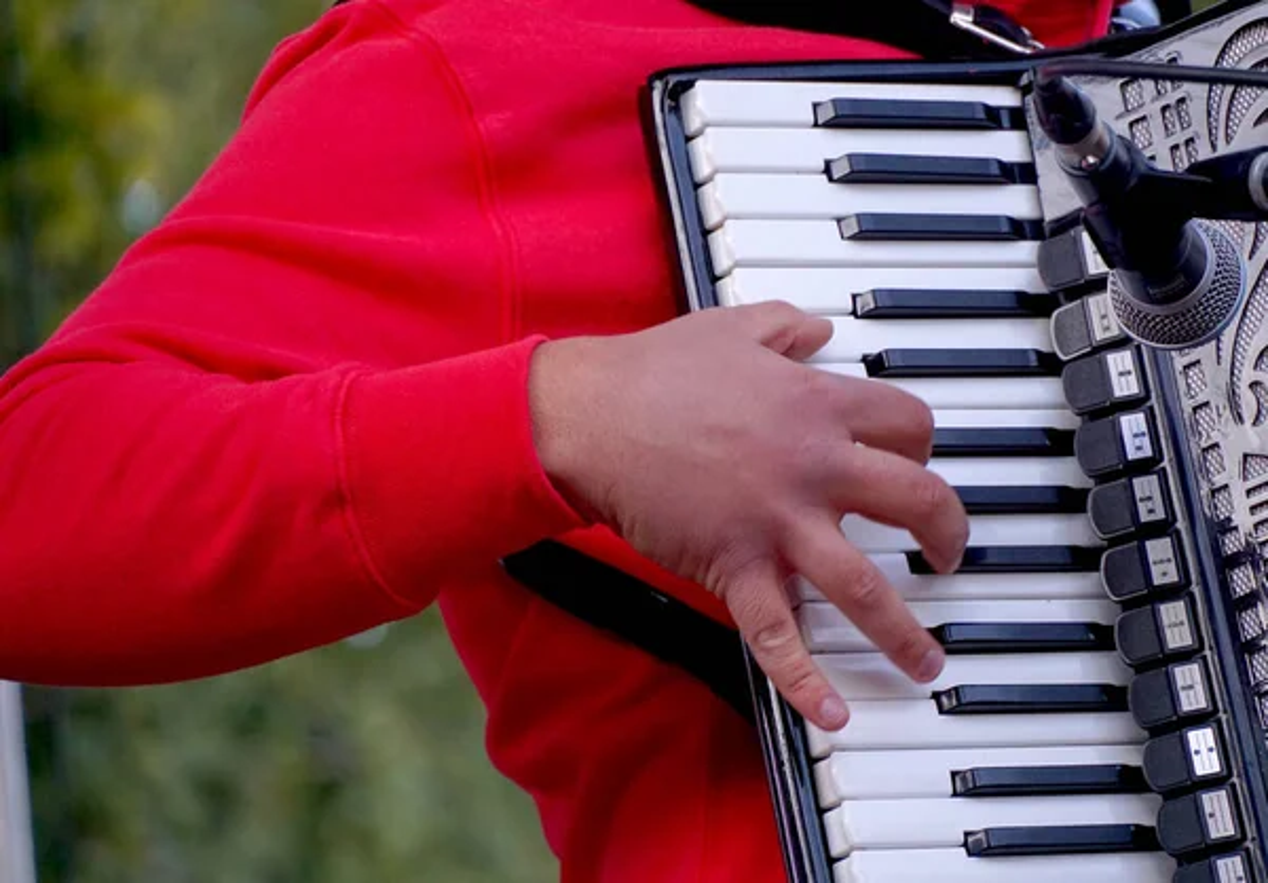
> What's the z-distance of the microphone from the camera?
about 4.2 ft
> Longest side of the black piano key seen at (926, 170) — how long?
about 0.3 ft
> How much length does the white piano key seen at (852, 199) have?
about 0.5 ft
> I want to know how far the microphone seen at (1144, 227) is from the white piano key seen at (852, 199).
about 0.6 ft
